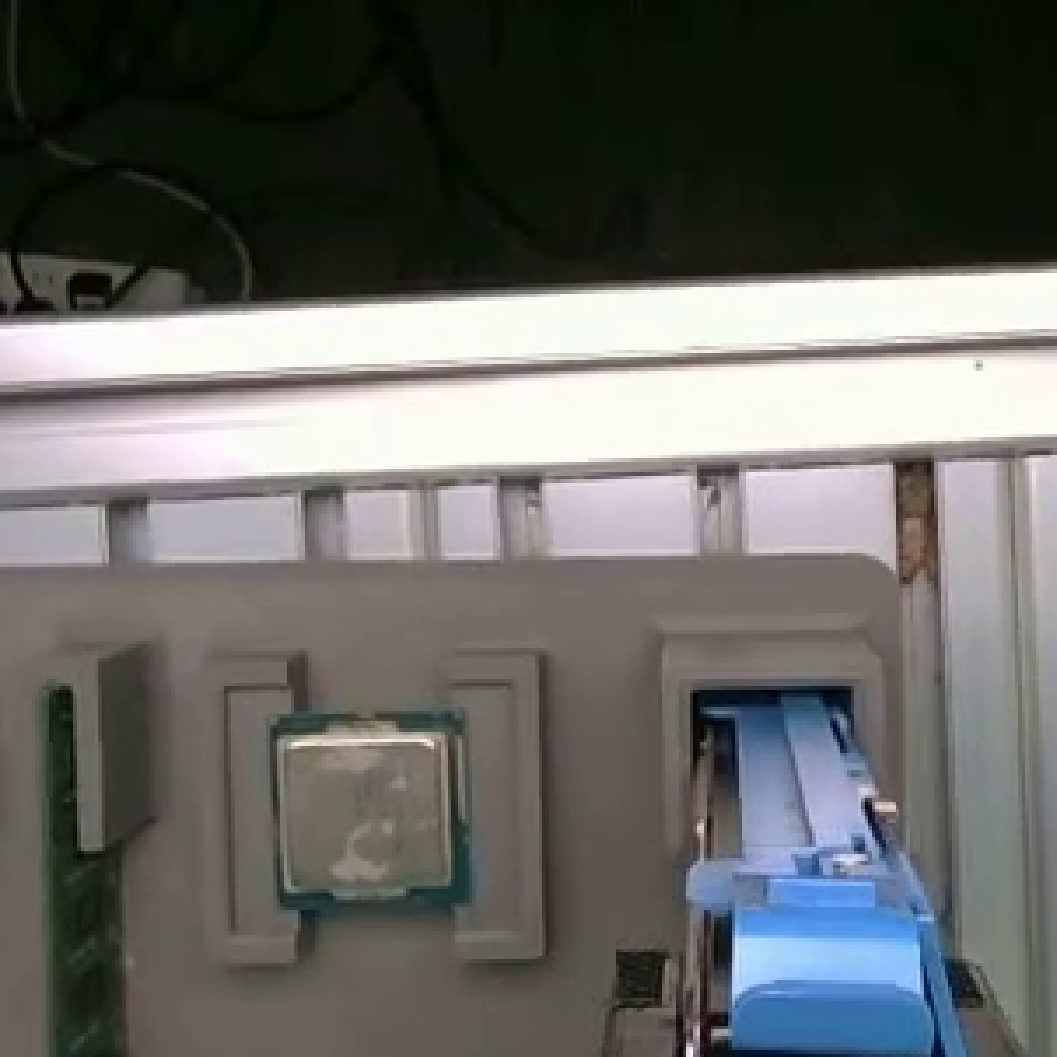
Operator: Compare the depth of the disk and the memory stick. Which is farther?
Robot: The memory stick.
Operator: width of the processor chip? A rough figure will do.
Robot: About 4 cm.
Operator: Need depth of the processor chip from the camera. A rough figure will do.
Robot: About 26 cm.
